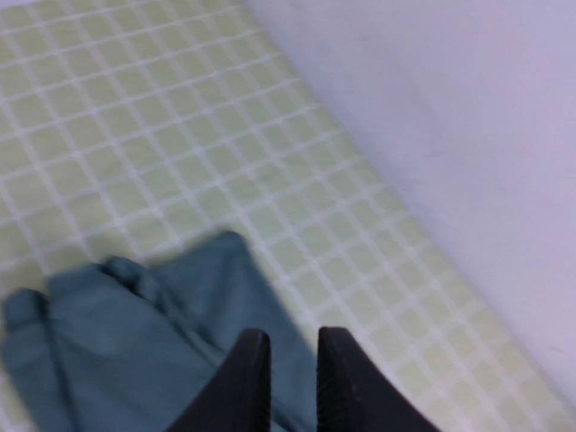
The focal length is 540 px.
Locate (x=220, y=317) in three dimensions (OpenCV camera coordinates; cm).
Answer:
(-6.5, 9.7, 51.7)

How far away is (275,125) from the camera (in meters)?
0.69

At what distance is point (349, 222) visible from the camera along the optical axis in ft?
2.10

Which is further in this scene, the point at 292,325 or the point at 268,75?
the point at 268,75

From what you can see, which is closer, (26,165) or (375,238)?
(26,165)

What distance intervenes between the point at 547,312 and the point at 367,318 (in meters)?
0.18

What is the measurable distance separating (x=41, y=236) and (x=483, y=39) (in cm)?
43.5

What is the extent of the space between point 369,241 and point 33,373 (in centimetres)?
37.2

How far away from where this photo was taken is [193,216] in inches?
22.93

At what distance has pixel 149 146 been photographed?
24.22 inches

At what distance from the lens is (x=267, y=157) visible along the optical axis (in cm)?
65.9

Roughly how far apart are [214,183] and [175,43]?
225mm

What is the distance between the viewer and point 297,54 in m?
0.66

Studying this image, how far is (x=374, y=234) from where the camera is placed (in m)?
0.64

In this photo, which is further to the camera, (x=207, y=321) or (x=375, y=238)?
(x=375, y=238)

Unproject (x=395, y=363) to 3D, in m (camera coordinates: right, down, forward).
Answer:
(0.109, 0.150, 0.553)

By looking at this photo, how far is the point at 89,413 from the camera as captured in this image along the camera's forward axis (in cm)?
41.4

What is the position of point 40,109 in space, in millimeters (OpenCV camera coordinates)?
(-271, -117, 597)

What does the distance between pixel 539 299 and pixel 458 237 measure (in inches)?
3.94

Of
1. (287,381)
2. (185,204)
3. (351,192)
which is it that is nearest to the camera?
(287,381)

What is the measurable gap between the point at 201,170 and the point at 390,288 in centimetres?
25.1

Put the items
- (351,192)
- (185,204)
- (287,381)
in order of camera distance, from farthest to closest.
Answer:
(351,192)
(185,204)
(287,381)

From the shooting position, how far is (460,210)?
0.57 m
